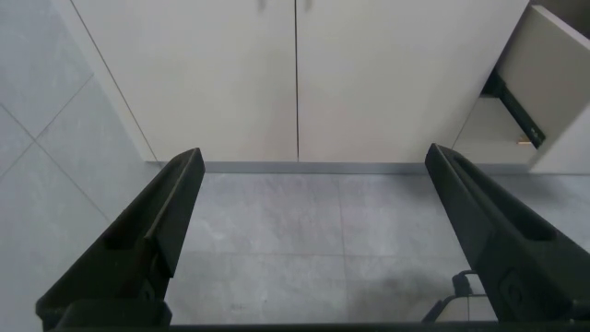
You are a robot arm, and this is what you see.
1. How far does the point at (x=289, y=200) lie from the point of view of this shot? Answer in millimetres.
954
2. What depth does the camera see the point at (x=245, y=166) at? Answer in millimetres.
1004
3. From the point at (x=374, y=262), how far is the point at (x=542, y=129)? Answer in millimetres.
492
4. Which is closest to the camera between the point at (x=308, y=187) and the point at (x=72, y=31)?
point at (x=72, y=31)
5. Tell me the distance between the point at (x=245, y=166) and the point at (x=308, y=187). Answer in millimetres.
221
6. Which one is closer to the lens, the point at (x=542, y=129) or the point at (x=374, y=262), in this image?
point at (x=542, y=129)
